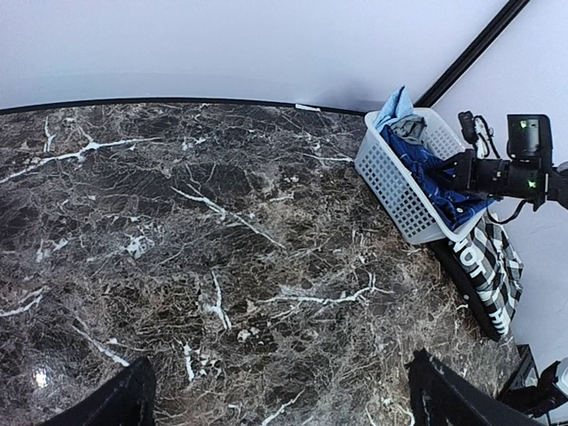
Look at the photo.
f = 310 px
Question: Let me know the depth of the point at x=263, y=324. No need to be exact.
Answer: 13 in.

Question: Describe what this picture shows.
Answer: A dark marble-patterned surface is mostly bare, with a white basket of blue and grey cloth at the upper right, a black robotic device reaching over it, and black-and-white checked fabric beside it.

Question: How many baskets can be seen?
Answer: There is one basket.

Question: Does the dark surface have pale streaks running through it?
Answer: Yes, it has whitish veins.

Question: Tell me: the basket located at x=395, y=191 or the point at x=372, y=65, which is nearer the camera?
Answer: The basket located at x=395, y=191.

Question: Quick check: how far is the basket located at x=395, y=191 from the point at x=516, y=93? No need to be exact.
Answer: 19 in.

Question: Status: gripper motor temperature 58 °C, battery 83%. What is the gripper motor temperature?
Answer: The gripper motor temperature is 58 °C.

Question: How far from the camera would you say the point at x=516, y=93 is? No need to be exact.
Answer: 21 in.

